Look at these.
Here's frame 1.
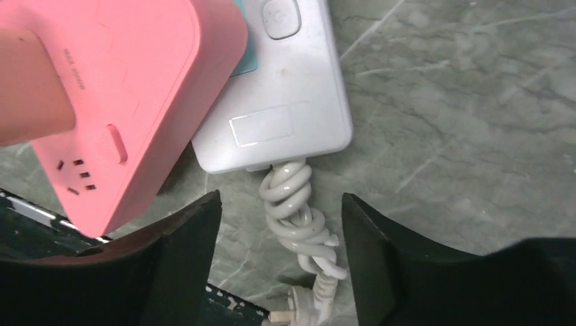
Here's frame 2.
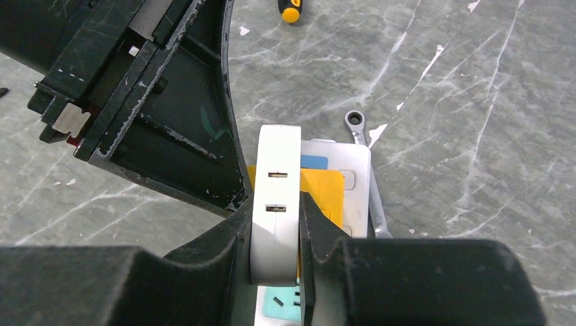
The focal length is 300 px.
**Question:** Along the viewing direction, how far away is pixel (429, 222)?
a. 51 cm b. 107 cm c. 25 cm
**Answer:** c. 25 cm

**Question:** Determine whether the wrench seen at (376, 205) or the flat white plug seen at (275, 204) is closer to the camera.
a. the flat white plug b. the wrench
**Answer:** a. the flat white plug

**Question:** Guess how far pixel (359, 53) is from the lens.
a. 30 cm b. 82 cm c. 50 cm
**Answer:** a. 30 cm

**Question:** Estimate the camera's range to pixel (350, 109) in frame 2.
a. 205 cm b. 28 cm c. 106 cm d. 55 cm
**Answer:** b. 28 cm

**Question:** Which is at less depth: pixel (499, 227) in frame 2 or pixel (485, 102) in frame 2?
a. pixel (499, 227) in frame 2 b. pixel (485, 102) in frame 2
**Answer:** a. pixel (499, 227) in frame 2

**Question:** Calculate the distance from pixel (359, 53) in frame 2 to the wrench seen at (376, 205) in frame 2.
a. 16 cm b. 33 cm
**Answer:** a. 16 cm

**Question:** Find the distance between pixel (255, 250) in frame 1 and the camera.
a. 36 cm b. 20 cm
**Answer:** b. 20 cm

